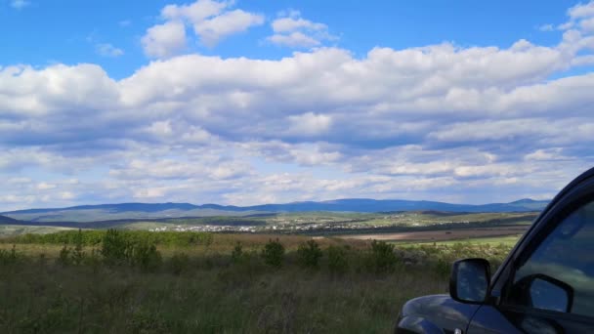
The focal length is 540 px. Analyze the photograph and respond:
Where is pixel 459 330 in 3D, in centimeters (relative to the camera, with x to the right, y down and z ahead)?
(76, 76, 253)

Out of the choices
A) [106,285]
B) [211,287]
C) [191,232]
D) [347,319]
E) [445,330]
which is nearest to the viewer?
[445,330]

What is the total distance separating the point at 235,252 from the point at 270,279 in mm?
8791

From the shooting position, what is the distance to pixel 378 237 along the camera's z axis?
63500mm

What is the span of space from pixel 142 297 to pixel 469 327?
8372mm

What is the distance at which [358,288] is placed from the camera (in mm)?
13445

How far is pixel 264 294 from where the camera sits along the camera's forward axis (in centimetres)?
1138

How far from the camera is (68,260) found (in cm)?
2086

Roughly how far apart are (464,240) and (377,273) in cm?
2423

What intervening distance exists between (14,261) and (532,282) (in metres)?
19.6

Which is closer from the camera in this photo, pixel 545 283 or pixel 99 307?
pixel 545 283

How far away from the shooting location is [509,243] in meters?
42.0

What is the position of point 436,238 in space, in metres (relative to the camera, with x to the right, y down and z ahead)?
(14.30, 7.37, 55.84)

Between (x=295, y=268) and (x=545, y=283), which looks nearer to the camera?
(x=545, y=283)

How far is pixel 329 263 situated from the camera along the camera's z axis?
22766mm

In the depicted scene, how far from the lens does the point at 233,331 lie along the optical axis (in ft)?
23.5

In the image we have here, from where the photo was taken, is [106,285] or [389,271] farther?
[389,271]

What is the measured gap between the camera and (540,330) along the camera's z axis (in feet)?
6.61

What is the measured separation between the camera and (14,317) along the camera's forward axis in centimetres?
784

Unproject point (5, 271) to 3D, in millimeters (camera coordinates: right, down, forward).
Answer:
(-8116, 2896, 15133)

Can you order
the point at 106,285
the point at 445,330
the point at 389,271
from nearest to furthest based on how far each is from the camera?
the point at 445,330 → the point at 106,285 → the point at 389,271

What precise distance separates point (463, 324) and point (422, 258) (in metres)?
30.3

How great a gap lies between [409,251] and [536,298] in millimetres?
34800
